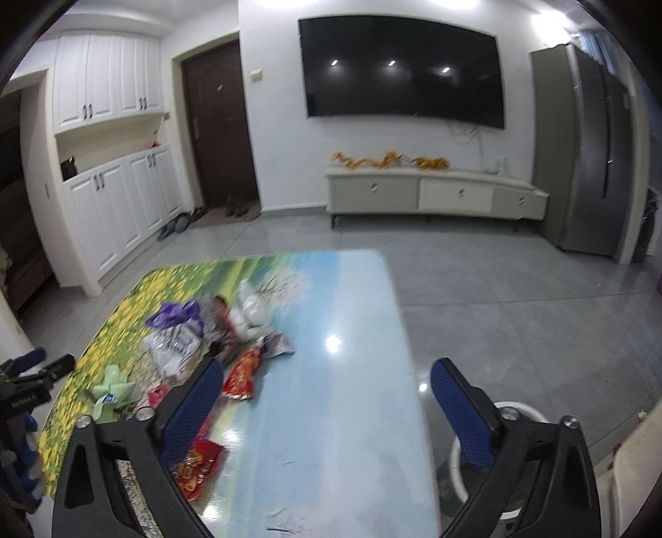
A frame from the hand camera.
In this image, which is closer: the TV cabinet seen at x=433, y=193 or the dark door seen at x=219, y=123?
the TV cabinet
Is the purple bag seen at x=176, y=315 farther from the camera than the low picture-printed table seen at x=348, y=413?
yes
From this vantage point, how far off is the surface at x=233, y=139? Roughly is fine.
222 centimeters
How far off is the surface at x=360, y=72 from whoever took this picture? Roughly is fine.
128 centimeters
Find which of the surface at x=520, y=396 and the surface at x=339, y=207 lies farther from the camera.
the surface at x=339, y=207
